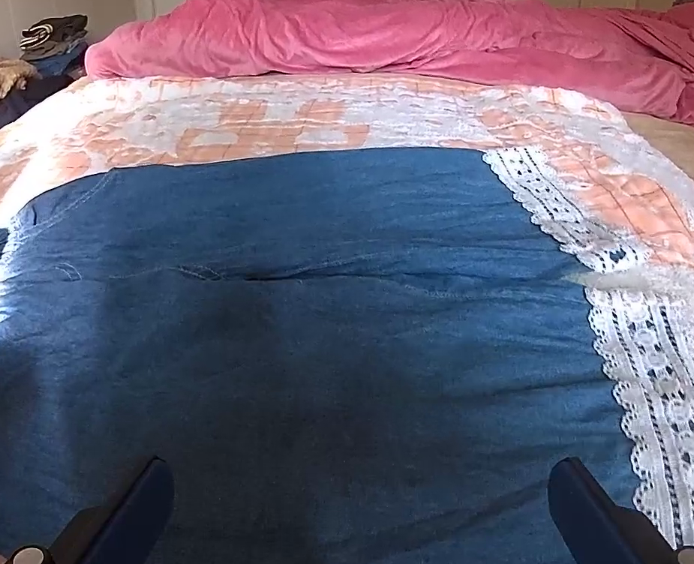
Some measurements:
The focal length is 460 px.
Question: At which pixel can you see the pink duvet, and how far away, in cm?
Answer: [442, 27], 74cm

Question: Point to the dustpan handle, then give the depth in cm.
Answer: No dustpan handle visible

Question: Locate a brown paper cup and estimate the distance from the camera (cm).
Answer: Brown paper cup not visible

